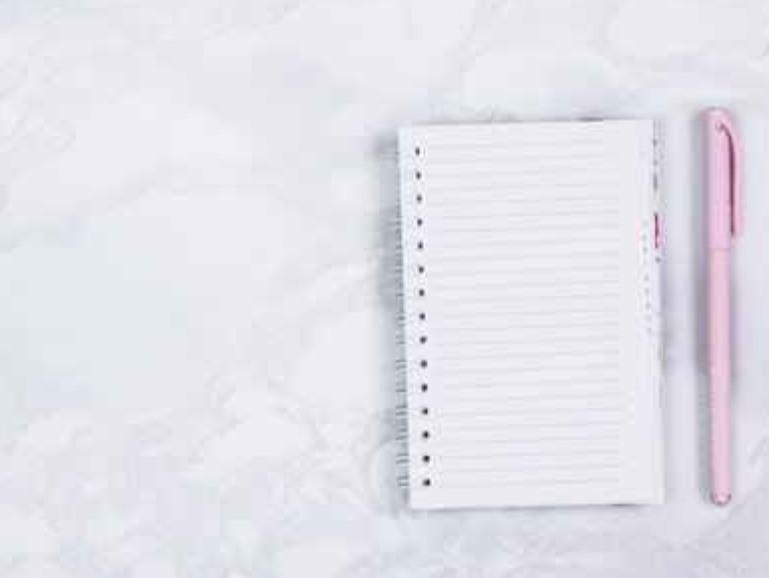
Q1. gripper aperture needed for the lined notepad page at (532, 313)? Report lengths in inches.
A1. 3.7 inches or so.

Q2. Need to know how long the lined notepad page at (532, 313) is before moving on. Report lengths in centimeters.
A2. Probably 14.2 centimeters.

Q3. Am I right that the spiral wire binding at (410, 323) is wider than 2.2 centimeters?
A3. No.

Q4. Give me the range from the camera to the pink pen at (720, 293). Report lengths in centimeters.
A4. It's roughly 91.0 centimeters from the lens.

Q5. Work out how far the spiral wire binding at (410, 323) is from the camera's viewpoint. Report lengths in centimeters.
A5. 90.9 centimeters, roughly.

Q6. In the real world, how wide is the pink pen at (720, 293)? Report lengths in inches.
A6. About 0.4 inches across.

